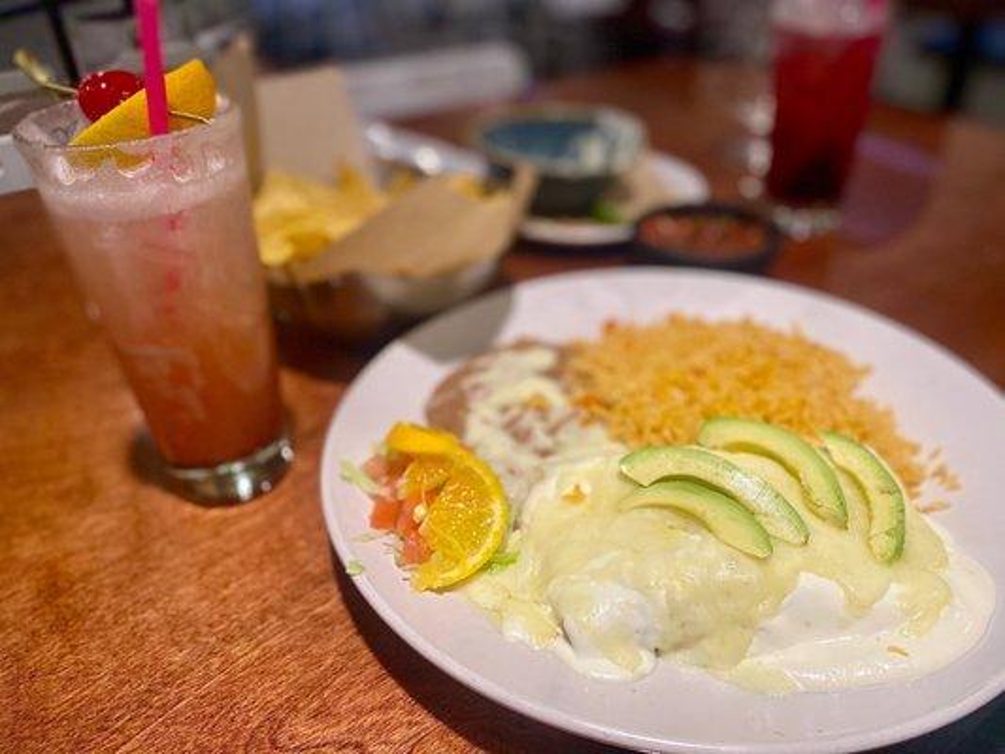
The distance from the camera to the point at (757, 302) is 616 mm.
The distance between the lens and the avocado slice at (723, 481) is 437 mm.
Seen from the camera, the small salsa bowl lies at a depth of 694 mm.
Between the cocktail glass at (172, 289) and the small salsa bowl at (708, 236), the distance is 331 mm.
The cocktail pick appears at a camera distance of 449 mm.
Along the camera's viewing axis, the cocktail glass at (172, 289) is 474 mm out.
